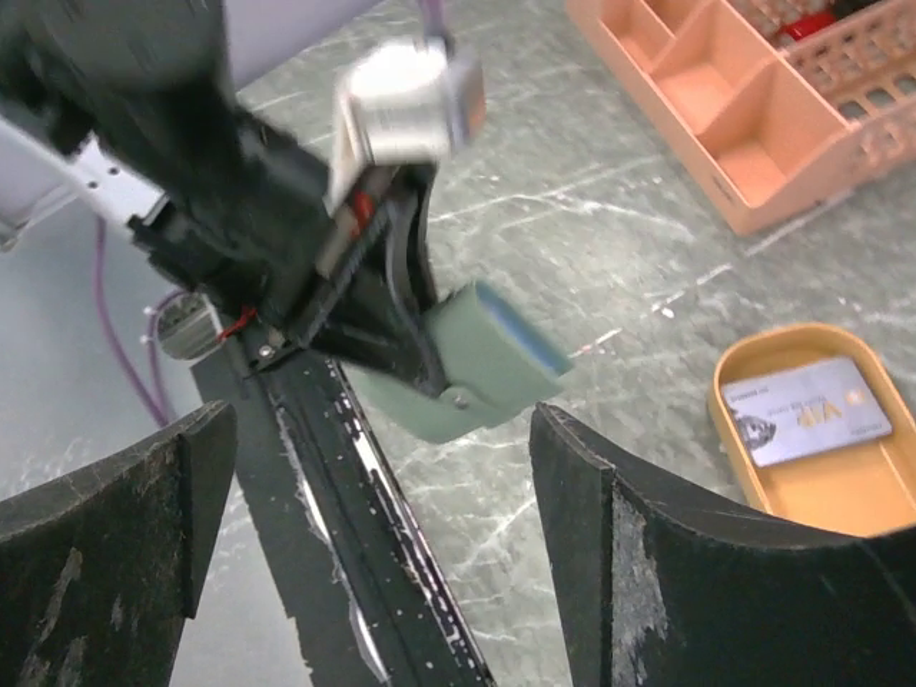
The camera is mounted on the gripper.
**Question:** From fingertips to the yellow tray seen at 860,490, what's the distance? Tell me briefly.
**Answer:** The separation between the fingertips and the yellow tray seen at 860,490 measures 16.2 in.

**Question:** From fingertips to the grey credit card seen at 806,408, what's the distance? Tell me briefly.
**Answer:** The separation between the fingertips and the grey credit card seen at 806,408 measures 15.0 in.

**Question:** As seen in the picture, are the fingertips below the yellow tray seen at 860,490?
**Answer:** No.

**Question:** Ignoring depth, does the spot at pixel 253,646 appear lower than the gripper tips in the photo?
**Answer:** Yes.

